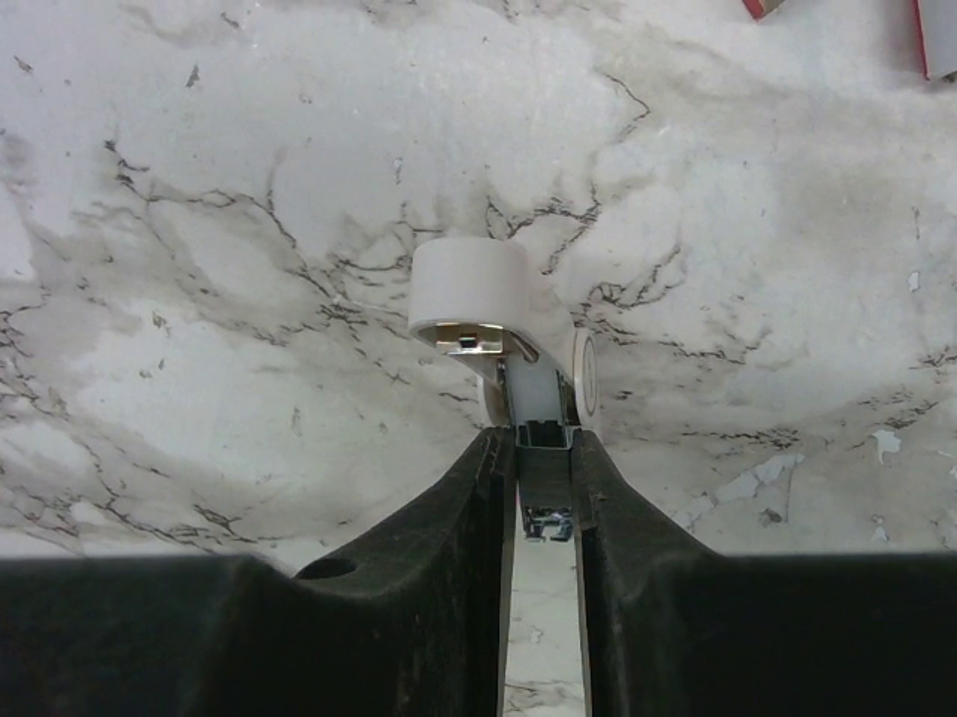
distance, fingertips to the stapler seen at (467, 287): 0.05 meters.
